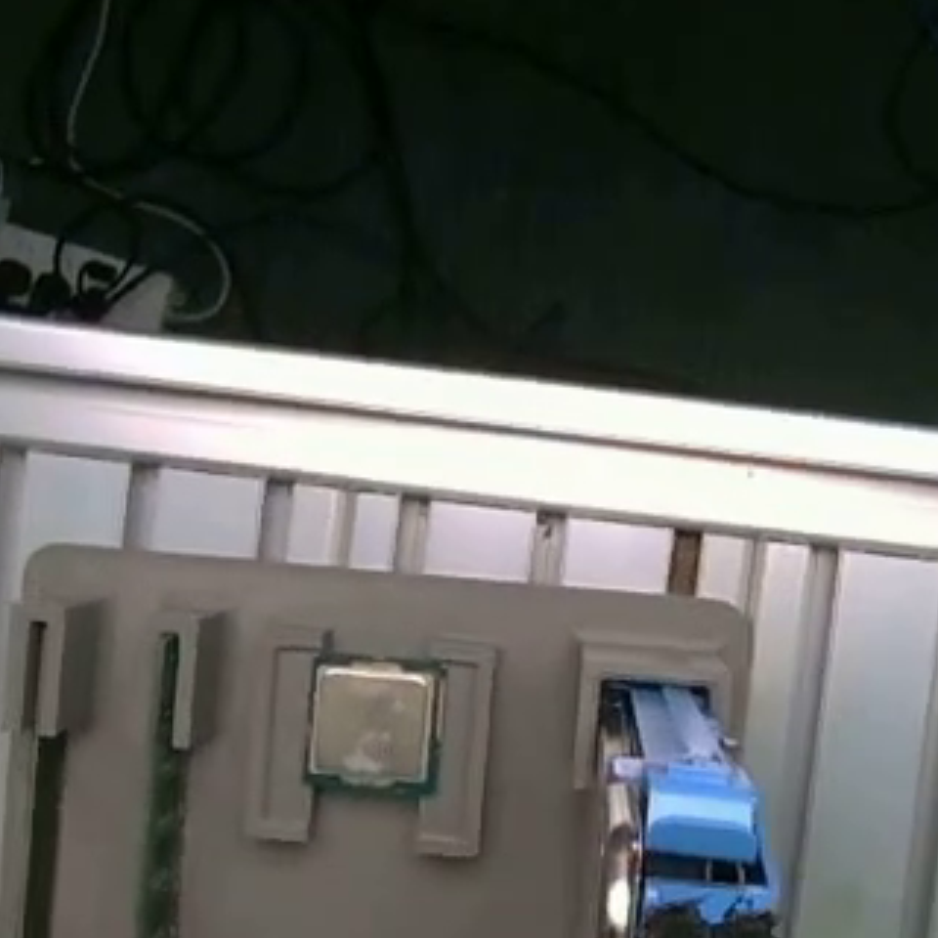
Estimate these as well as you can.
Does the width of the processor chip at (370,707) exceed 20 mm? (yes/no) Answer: Yes
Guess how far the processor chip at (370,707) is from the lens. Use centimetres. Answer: Around 31.5 cm
